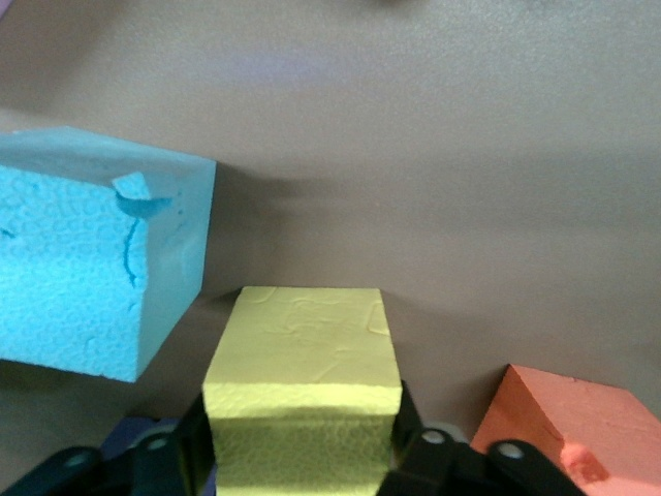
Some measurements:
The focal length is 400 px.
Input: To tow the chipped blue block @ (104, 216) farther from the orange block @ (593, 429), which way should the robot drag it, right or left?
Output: left
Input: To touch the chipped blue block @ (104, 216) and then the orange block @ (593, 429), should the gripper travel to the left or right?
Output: right
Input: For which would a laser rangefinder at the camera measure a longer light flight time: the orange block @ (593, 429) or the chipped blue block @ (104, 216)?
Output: the orange block
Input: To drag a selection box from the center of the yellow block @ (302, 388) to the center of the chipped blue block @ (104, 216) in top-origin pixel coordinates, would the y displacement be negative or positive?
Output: negative
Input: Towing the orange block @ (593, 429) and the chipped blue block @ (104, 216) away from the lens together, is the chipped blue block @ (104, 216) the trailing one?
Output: yes
